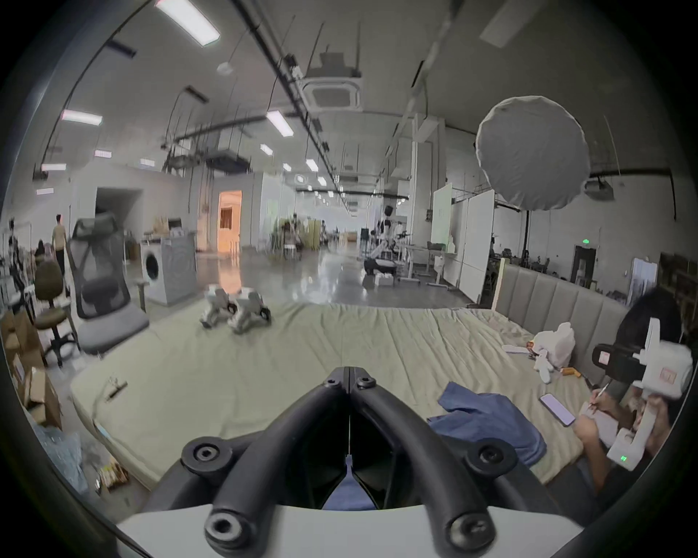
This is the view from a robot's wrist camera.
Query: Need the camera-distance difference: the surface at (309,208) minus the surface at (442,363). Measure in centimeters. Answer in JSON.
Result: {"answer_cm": 677}
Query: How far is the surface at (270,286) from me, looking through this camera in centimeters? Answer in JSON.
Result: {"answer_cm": 335}
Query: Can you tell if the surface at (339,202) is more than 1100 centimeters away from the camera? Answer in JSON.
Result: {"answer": false}
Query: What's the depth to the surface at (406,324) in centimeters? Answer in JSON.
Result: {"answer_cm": 103}
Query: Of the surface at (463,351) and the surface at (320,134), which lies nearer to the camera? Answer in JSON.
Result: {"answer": "surface at (463,351)"}
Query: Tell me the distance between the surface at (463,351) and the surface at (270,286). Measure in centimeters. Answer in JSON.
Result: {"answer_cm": 317}
